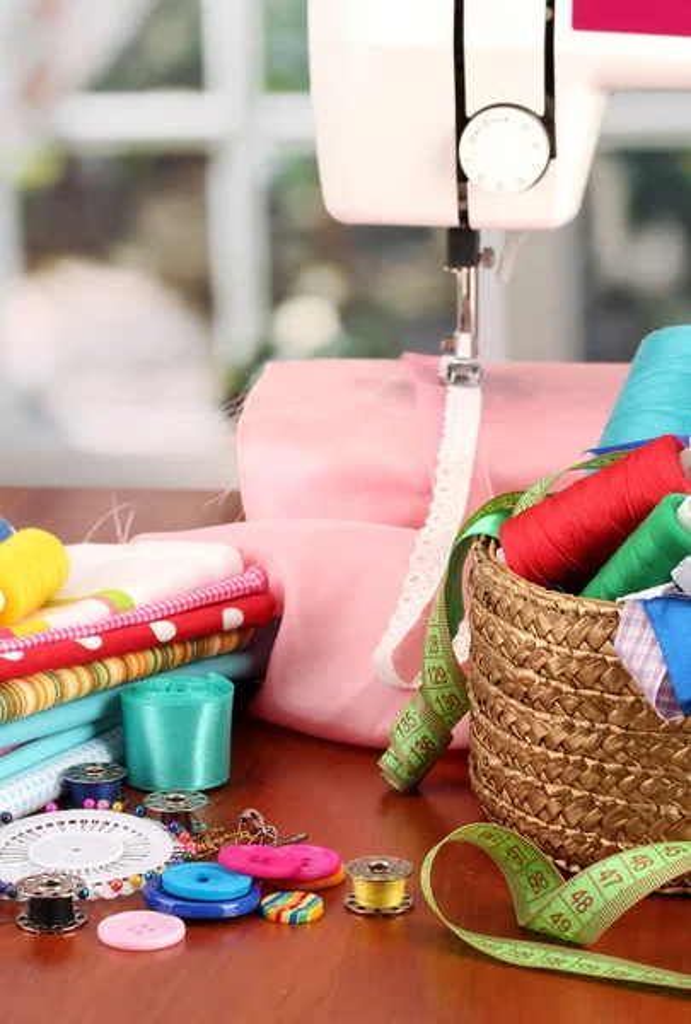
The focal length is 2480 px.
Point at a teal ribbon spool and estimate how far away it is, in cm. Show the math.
Position in the image: (178, 733)
Endpoints: (156, 789), (212, 673)
Span in pixels = sqrt((212 - 156)^2 + (789 - 673)^2) = 129 px
Physical span ≈ 4.9 cm
Distance = focal length * physical span / span in pixels = 2480 * 4.9 / 129 = 94.2 cm
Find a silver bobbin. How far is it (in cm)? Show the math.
Position in the image: (50, 891)
Endpoints: (40, 934), (60, 871)
Span in pixels = sqrt((60 - 40)^2 + (934 - 871)^2) = 66 px
Physical span ≈ 2.2 cm
Distance = focal length * physical span / span in pixels = 2480 * 2.2 / 66 = 82.7 cm
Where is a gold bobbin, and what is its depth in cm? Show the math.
Position in the image: (379, 886)
Endpoints: (354, 886), (405, 886)
Span in pixels = 405 - 354 = 51 px
Physical span ≈ 1.7 cm
Distance = focal length * physical span / span in pixels = 2480 * 1.7 / 51 = 82.7 cm
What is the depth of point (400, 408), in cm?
114.0
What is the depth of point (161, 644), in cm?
99.3
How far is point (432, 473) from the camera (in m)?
1.083
